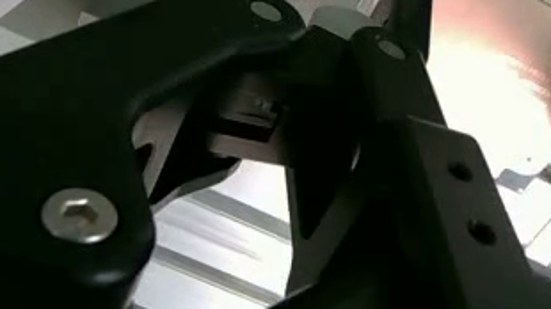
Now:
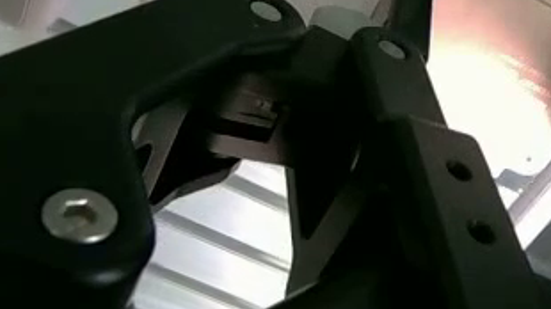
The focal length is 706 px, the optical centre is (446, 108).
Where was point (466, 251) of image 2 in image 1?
on the gripper
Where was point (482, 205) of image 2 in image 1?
on the gripper
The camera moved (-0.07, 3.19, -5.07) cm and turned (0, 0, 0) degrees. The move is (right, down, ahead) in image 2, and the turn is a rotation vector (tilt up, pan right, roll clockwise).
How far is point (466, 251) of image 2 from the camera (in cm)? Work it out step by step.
Same point in image 1: it moves with the camera, so can't triangulate
Depth: about 7.6 cm
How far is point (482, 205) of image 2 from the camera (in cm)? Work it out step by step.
Same point in image 1: it moves with the camera, so can't triangulate
Depth: about 8.4 cm
